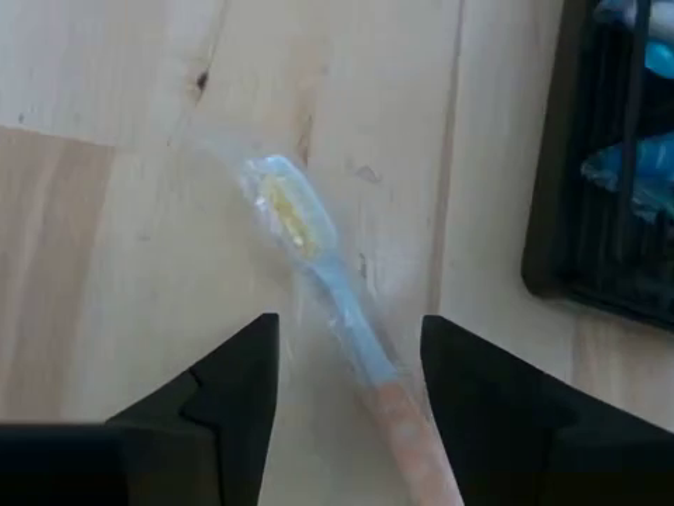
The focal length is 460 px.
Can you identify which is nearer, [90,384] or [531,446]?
[531,446]

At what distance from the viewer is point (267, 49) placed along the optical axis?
13.5 centimetres

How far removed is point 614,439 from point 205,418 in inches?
1.89

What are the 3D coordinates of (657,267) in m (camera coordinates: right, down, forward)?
(0.078, 0.004, 0.115)

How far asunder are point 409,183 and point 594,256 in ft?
0.175

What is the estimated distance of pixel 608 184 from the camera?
13.0 cm

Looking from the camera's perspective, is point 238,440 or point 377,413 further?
point 377,413

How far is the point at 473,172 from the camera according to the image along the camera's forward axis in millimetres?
144

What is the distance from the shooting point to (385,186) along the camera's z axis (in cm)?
13.6

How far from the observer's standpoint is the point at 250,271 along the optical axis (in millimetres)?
122

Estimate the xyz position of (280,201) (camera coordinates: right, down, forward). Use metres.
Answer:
(-0.016, -0.014, 0.127)

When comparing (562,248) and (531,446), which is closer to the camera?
(531,446)

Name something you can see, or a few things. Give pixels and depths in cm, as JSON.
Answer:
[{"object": "loose wrapped toothbrush", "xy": [329, 304], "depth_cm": 12.6}]

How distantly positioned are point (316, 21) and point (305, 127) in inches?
1.39

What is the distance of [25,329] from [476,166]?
13.3 centimetres

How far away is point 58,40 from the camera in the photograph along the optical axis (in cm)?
12.1

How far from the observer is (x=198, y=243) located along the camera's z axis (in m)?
0.120

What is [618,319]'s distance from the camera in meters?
0.146
